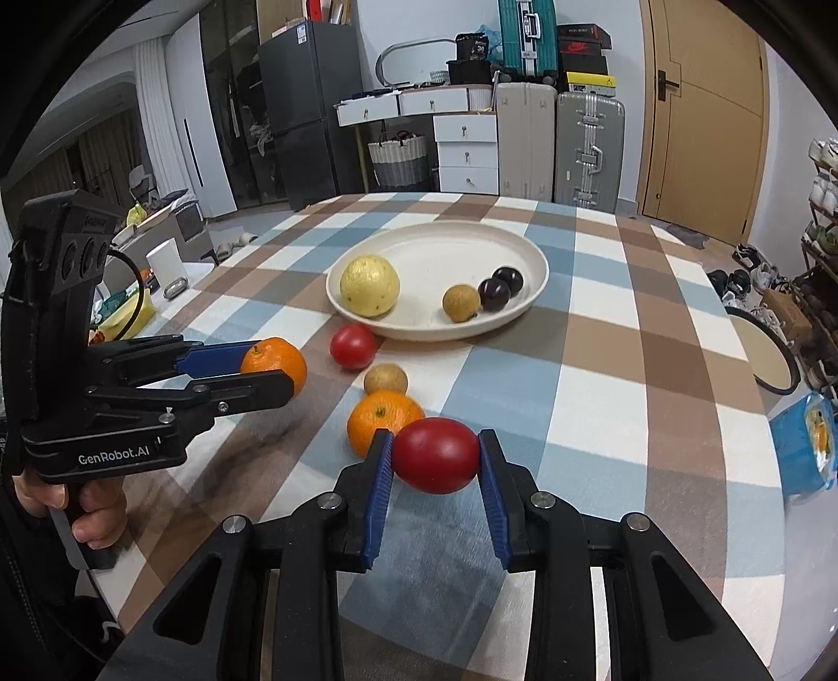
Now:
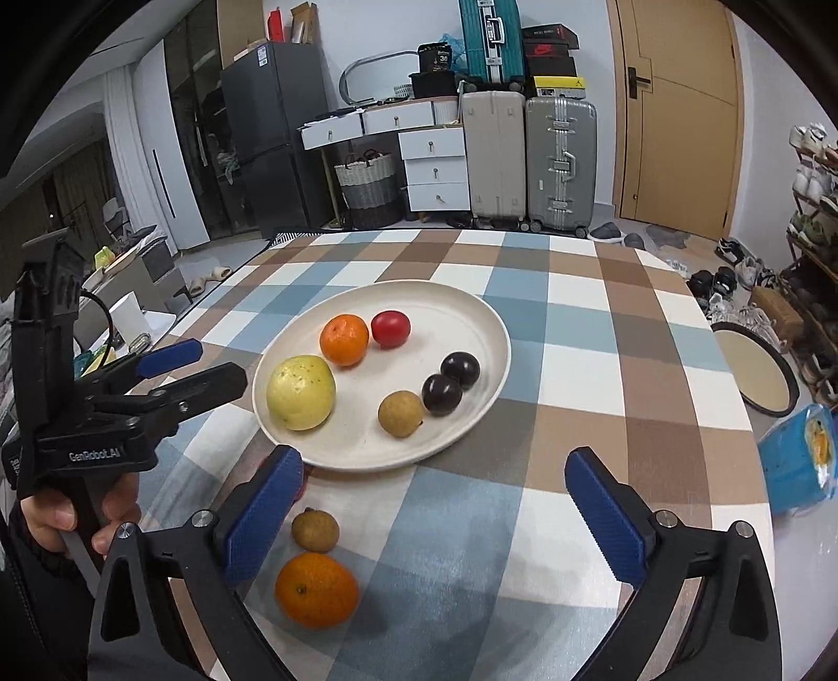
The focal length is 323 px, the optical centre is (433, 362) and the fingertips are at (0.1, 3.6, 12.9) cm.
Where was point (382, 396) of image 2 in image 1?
[445, 289]
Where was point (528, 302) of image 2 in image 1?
[559, 249]
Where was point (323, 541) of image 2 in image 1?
[397, 383]
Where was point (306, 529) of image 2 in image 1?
[382, 374]
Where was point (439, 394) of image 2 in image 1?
[492, 292]
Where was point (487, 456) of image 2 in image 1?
[530, 341]
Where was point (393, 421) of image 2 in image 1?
[455, 305]
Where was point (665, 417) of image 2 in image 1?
[673, 336]
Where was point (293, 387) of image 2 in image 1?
[367, 275]
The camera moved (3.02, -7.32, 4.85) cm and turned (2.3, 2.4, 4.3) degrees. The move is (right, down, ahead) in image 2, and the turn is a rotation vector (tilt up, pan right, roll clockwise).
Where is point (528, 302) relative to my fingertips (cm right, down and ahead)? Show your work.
Same point in image 1: (559, 249)
Lens distortion: too large to triangulate
Depth by eye ≈ 32.4 cm
Right of the camera ≈ 9.9 cm
Down from the camera ≈ -6.3 cm
From the fingertips = (right, down, depth) - fingertips = (9.9, -6.3, 32.4) - (0.1, 3.6, 12.9) = (9.8, -9.9, 19.5) cm
Between the fingers? no
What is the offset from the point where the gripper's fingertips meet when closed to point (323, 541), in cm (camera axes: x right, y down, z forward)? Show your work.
Same point in image 1: (397, 383)
Lens distortion: too large to triangulate
Depth by eye ≈ 15.1 cm
Right of the camera ≈ -6.1 cm
Down from the camera ≈ 9.9 cm
From the fingertips = (right, down, depth) - fingertips = (-6.1, 9.9, 15.1) - (0.1, 3.6, 12.9) = (-6.2, 6.3, 2.2) cm
Between the fingers? no
